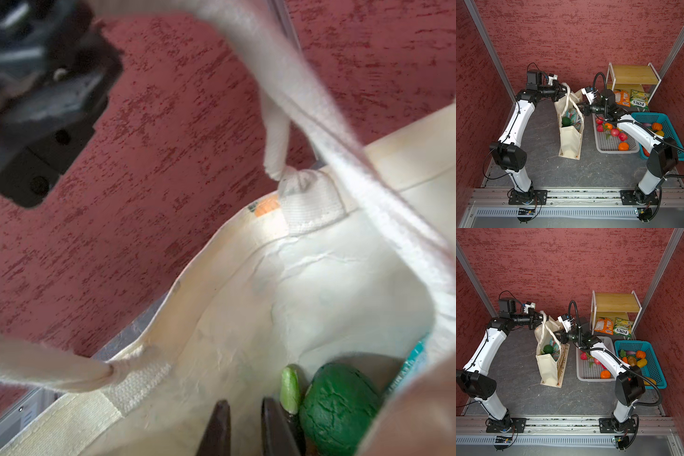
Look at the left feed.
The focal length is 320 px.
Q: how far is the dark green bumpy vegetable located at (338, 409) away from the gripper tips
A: 0.183m.
